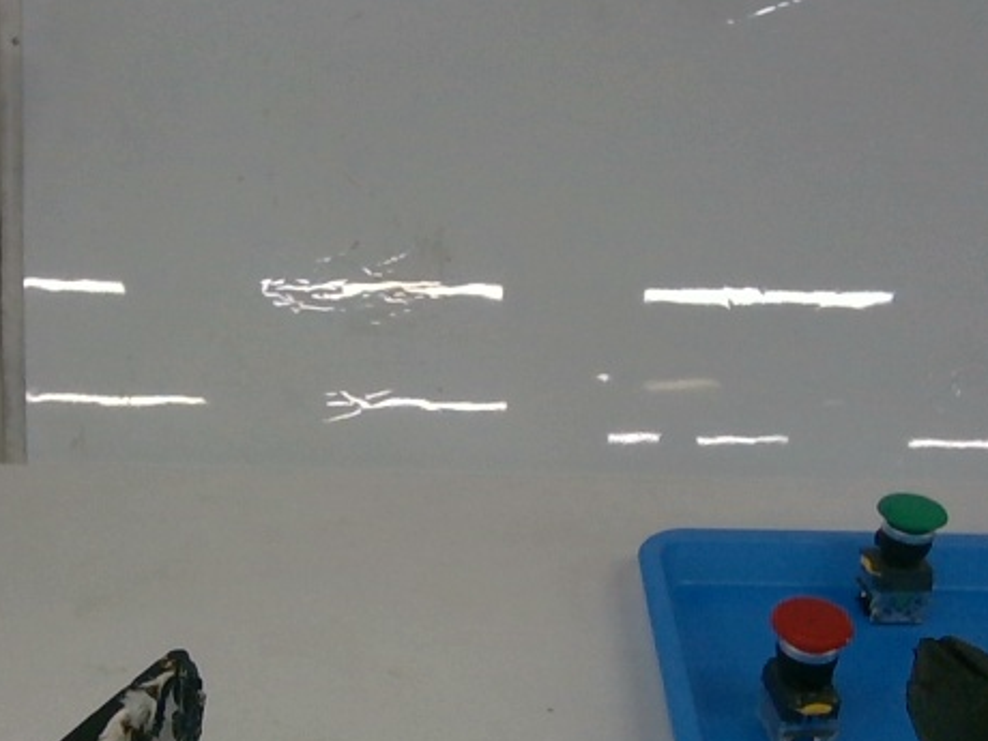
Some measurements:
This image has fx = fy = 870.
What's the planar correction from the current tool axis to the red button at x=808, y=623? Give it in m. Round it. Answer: Move the gripper 0.14 m right and 0.20 m down.
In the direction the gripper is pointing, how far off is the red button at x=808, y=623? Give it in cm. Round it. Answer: I'd say 25 cm.
